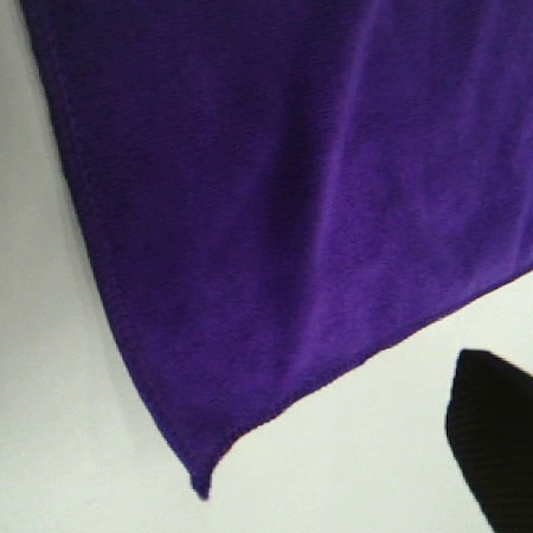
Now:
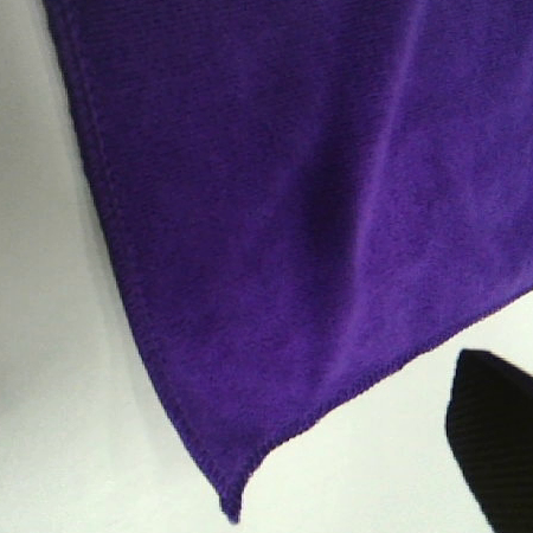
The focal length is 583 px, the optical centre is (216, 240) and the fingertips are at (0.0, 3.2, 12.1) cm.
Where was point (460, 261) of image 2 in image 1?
[415, 263]
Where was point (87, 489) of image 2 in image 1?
[67, 468]
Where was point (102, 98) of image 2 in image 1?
[79, 109]
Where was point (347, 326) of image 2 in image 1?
[310, 321]
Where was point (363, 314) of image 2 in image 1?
[324, 310]
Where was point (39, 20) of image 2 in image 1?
[24, 42]
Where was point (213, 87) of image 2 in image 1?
[179, 101]
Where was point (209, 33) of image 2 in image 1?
[174, 54]
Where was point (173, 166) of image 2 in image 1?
[144, 169]
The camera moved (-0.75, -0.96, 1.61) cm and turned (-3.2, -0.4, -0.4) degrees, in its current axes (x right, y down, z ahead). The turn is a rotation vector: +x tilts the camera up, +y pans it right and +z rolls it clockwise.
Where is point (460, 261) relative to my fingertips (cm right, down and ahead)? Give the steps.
Same point in image 1: (415, 263)
Lens distortion: small
Corrected for the turn = (415, 263) rotated by (3.2, 0.4, 0.4) degrees = (419, 232)
Parallax in x = 419 - 460 = -41 px
Pixels from centre = 419 - 216 = 203 px
Depth = (focal length * move right - pixels from centre * move ahead) / parallax = (583 * (-0.75) - 203 * 1.61) / (-41) = (-437.25 - 326.83) / (-41) = -764.08 / (-41) = 18.6 cm
Right of the camera = (x - centre x) * depth / focal length = (460 - 216) * 18.6 / 583 = 7.8 cm
Down from the camera = (y - centre y) * depth / focal length = (261 - 240) * 18.6 / 583 = 0.7 cm
From the fingertips = (right, down, depth) - fingertips = (7.8, 0.7, 18.6) - (0.0, 3.2, 12.1) = (7.8, -2.5, 6.5) cm
Between the fingers? no
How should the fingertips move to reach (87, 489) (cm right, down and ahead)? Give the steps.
Same point in image 1: (67, 468)
Lens distortion: small
Corrected for the turn = (67, 468) rotated by (3.2, 0.4, 0.4) degrees = (73, 430)
Parallax in y = 430 - 489 = -59 px
Pixels from centre = 430 - 240 = 190 px
Depth = (focal length * move down - pixels from centre * move ahead) / parallax = (583 * (-0.96) - 190 * 1.61) / (-59) = (-559.68 - 305.9) / (-59) = -865.58 / (-59) = 14.7 cm
Right of the camera = (x - centre x) * depth / focal length = (87 - 216) * 14.7 / 583 = -3.3 cm
Down from the camera = (y - centre y) * depth / focal length = (489 - 240) * 14.7 / 583 = 6.3 cm
From the fingertips = (right, down, depth) - fingertips = (-3.3, 6.3, 14.7) - (0.0, 3.2, 12.1) = (-3.3, 3.1, 2.6) cm
Between the fingers? no
